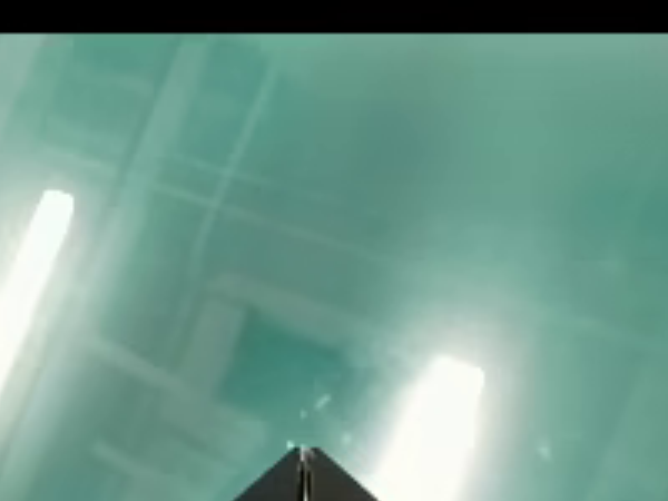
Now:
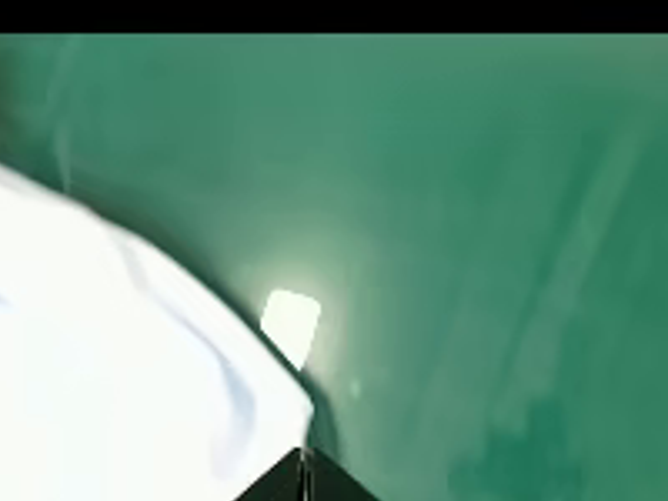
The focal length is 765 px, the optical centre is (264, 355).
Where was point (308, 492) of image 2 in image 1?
on the gripper
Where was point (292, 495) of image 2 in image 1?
on the gripper
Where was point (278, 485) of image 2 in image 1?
on the gripper
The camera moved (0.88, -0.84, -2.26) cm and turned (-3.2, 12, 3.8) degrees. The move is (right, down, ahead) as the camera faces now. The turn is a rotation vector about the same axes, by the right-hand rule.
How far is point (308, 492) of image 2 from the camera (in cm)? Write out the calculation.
Match in image 1: it moves with the camera, so can't triangulate
Depth ≈ 14.4 cm
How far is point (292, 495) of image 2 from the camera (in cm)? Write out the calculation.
Match in image 1: it moves with the camera, so can't triangulate
Depth ≈ 14.1 cm
